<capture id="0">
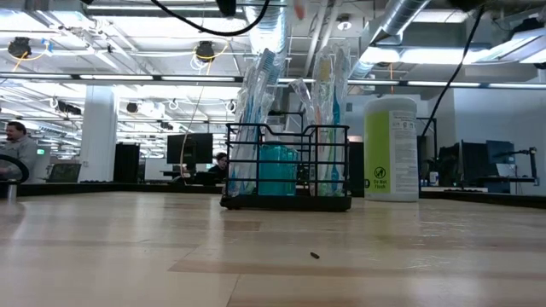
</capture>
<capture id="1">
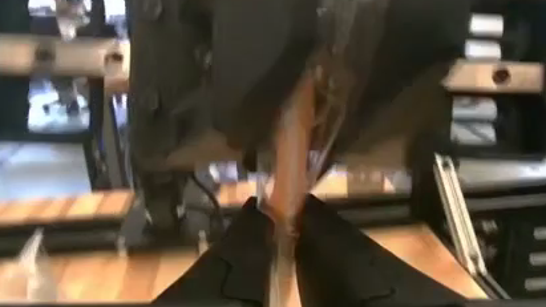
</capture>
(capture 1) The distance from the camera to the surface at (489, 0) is 5.5 in.
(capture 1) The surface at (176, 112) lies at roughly 4.8 in from the camera.
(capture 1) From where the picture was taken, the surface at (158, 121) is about 4.8 in away.
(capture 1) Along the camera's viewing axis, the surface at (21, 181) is 109.0 in out.
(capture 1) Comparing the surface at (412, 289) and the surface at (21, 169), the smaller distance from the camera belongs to the surface at (412, 289).
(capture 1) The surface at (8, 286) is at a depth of 20.1 in.
